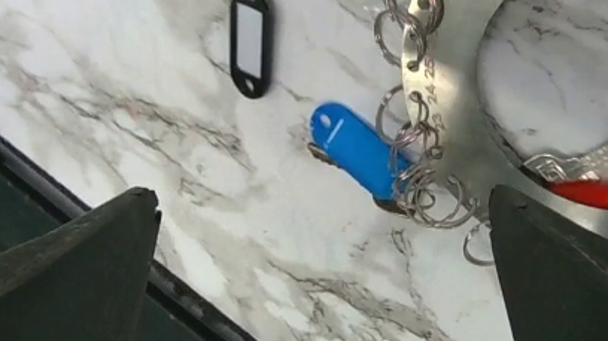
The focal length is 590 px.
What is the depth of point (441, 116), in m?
0.210
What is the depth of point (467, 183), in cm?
21.6
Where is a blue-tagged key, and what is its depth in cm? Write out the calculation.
Pixel: (347, 143)
Endpoints: (311, 117), (393, 179)
Size in pixels = sqrt((393 - 311)^2 + (179 - 117)^2) = 103 px
Real size ≈ 4.3 cm
Depth = focal length * real size / size in pixels = 590 * 4.3 / 103 = 24.6 cm
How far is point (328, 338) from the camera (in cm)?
29.7
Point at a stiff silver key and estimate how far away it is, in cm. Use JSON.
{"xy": [556, 169], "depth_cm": 20.0}
